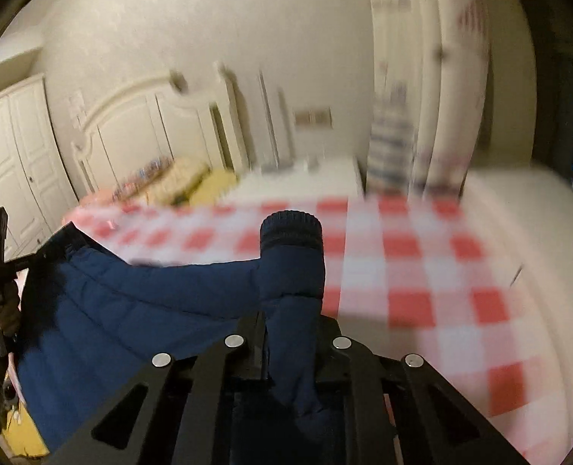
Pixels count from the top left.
**nearer the camera? the checked cover near (418, 273) or pixel (146, 154)**
The checked cover near (418, 273)

**For the log: distance between the checked cover near (418, 273) and pixel (249, 78)?**
41.5in

**What's the camera depth reading for pixel (152, 86)?**
35.9in

**Pixel (428, 183): less than 30in from camera?**
Yep

**Pixel (182, 229) vs pixel (249, 78): is the first one farther from the camera?**
Nope

